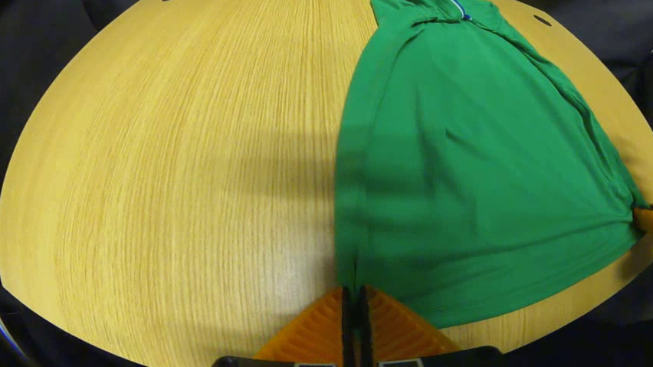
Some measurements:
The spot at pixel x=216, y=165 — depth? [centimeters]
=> 16.4 centimeters
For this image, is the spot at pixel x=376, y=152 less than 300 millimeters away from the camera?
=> yes
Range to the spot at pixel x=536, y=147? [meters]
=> 0.186 meters
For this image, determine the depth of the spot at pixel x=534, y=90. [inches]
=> 8.6 inches
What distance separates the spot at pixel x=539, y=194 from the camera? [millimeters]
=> 164 millimeters
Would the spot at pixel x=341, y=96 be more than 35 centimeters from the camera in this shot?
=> no
